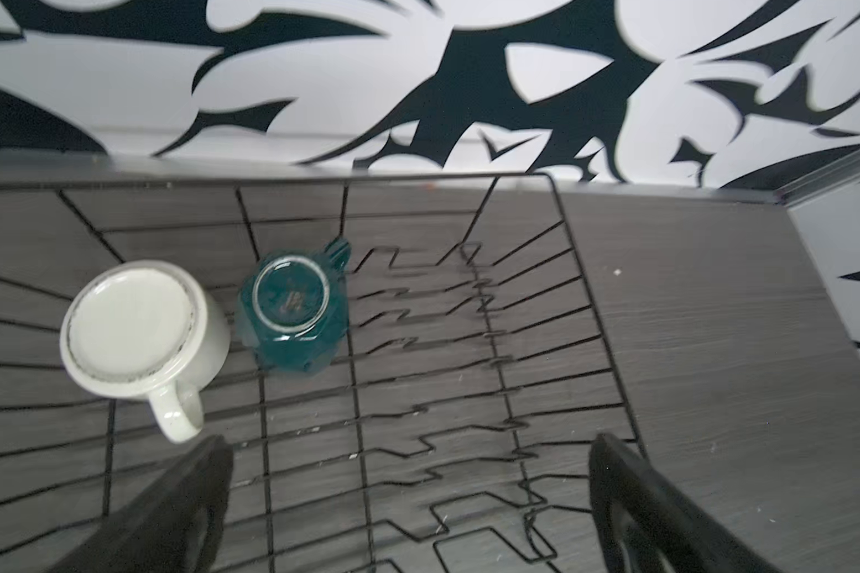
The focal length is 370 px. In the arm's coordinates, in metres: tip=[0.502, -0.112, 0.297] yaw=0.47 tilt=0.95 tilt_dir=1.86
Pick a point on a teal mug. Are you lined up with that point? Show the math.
Teal mug: pixel (293, 314)
Spot straight below the gripper: (328, 449)
Gap right in the image ≈ -0.037 m
Gap up in the image ≈ 0.070 m
Image right, in the arm's axes = (cos(yaw), sin(yaw)) = (cos(0.47), sin(0.47)) = (0.892, 0.453)
Image up, in the arm's axes = (-sin(yaw), cos(yaw)) = (-0.453, 0.892)
Move = gap right × image right + gap up × image up = -0.037 × (0.892, 0.453) + 0.070 × (-0.453, 0.892) = (-0.065, 0.046) m
New position = tip + move = (0.502, -0.112) + (-0.065, 0.046) = (0.437, -0.066) m
Length of the move = √((-0.065)² + 0.046²) = 0.080 m
Lined up (within 0.02 m)? 0.080 ≥ 0.02, so no
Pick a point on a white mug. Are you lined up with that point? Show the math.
White mug: pixel (136, 326)
Spot straight below the gripper: (328, 449)
Gap right in the image ≈ -0.132 m
Gap up in the image ≈ 0.066 m
Image right, in the arm's axes = (cos(yaw), sin(yaw)) = (cos(0.47), sin(0.47)) = (0.892, 0.453)
Image up, in the arm's axes = (-sin(yaw), cos(yaw)) = (-0.453, 0.892)
Move = gap right × image right + gap up × image up = -0.132 × (0.892, 0.453) + 0.066 × (-0.453, 0.892) = (-0.148, -0.001) m
New position = tip + move = (0.502, -0.112) + (-0.148, -0.001) = (0.354, -0.113) m
Length of the move = √((-0.148)² + (-0.001)²) = 0.148 m
Lined up (within 0.02 m)? 0.148 ≥ 0.02, so no
